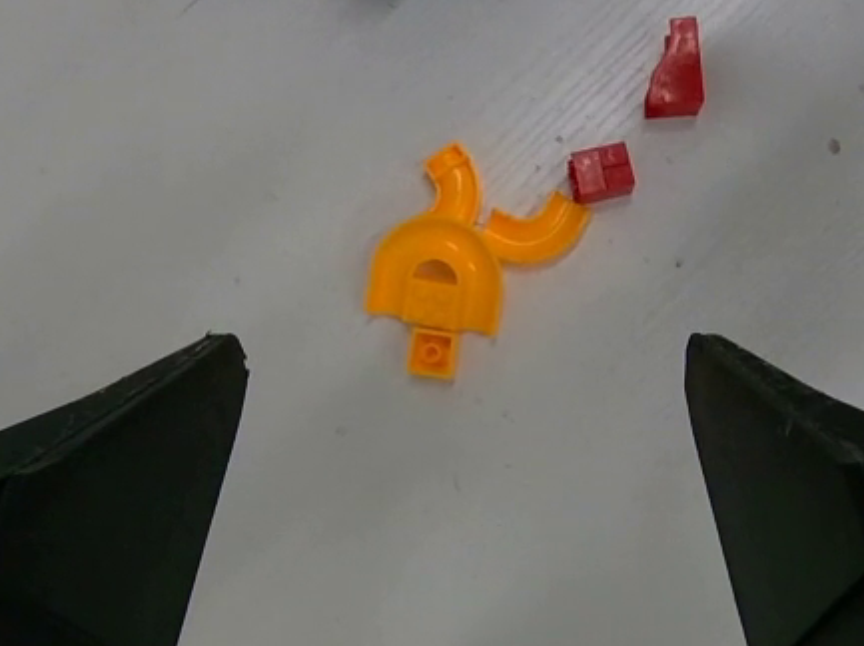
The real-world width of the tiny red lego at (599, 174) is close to 21 millimetres.
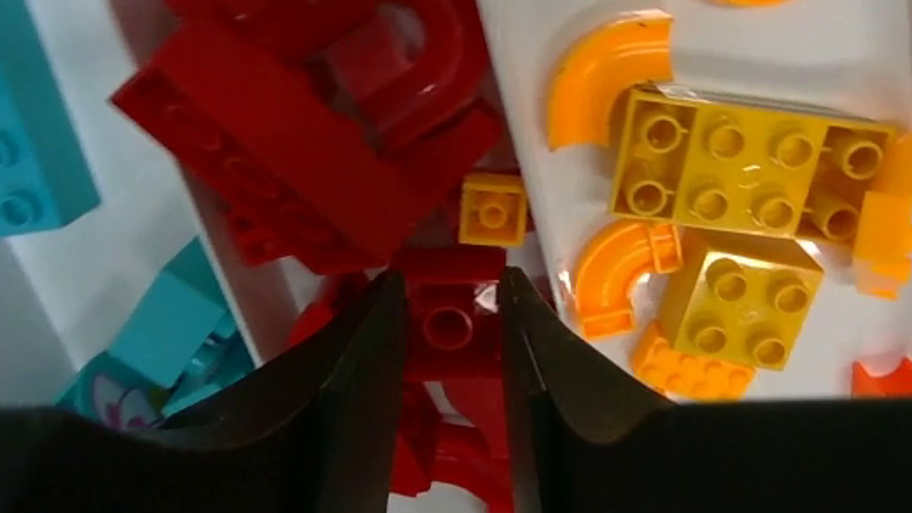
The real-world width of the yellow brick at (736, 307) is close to 35 millimetres.
